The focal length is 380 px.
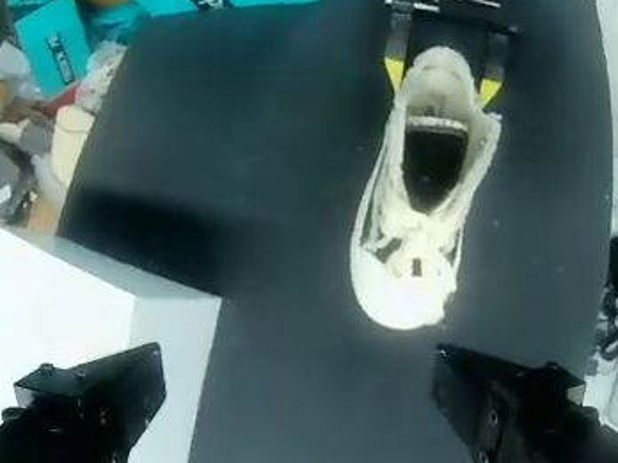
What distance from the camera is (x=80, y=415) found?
0.065 m

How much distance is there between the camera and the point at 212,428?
373 mm

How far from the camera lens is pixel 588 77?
0.359m

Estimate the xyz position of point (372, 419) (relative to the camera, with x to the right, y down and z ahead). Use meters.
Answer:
(0.064, 0.186, 0.335)

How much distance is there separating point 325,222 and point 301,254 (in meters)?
0.044

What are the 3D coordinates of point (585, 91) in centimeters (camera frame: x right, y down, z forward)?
(35.4, -16.7, 35.6)

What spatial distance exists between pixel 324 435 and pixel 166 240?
0.306 meters

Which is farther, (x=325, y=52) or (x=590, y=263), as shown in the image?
(x=325, y=52)

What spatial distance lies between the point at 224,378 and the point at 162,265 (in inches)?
6.58

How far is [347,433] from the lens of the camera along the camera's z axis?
1.105 ft

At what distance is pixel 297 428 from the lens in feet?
1.154

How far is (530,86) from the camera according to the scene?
38.1 cm

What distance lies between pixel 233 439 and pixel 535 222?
1.292ft

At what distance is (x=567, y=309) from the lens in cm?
30.5

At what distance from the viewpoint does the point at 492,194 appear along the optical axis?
36.3cm

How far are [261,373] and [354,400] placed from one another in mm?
103

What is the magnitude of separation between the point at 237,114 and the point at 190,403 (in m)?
0.377

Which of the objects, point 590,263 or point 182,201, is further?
point 182,201

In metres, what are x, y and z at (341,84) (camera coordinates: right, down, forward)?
(0.044, -0.190, 0.460)

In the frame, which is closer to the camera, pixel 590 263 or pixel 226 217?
pixel 590 263

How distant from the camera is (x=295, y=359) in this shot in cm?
37.7
